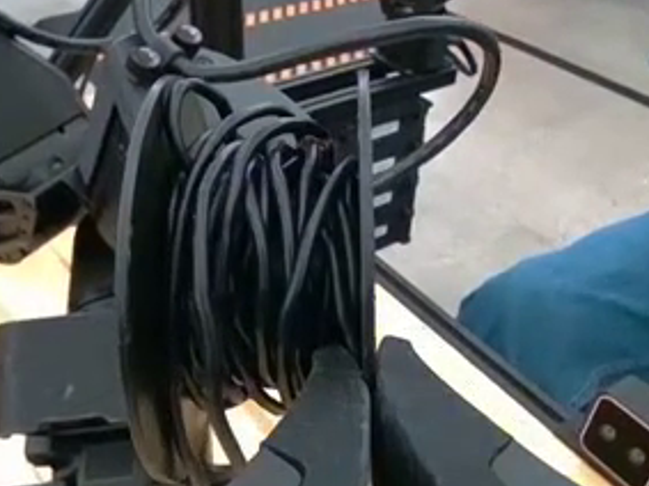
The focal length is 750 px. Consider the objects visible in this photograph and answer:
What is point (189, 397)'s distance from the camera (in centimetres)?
12.8

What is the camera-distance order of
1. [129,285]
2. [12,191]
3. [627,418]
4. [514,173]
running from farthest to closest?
[514,173]
[627,418]
[12,191]
[129,285]

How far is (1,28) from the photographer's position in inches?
11.99

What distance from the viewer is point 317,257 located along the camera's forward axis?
0.120 metres

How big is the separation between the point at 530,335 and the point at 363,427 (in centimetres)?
69.9

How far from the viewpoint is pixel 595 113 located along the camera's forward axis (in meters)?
2.480

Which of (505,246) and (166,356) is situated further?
(505,246)

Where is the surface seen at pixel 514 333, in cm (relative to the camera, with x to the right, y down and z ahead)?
(18.9, 9.1, 74.8)

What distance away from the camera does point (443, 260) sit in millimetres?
1835

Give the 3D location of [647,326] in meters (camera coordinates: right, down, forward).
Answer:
(0.321, 0.083, 0.747)

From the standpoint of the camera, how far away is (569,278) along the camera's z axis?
0.772 meters

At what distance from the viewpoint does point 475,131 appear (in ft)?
7.777

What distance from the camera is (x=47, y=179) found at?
298mm

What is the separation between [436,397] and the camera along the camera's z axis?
0.085 meters

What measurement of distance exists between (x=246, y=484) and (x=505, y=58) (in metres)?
2.929

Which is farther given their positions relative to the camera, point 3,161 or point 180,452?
point 3,161

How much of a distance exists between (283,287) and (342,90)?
68.0 centimetres

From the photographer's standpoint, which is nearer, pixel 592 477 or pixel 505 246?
pixel 592 477

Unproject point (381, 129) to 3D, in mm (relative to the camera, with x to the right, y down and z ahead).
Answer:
(60, -121, 797)

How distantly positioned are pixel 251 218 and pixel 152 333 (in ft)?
0.083

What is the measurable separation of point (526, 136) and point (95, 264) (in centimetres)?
220.0

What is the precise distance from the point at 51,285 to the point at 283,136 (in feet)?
1.509

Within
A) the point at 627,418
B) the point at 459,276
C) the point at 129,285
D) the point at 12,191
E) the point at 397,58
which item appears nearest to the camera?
the point at 129,285
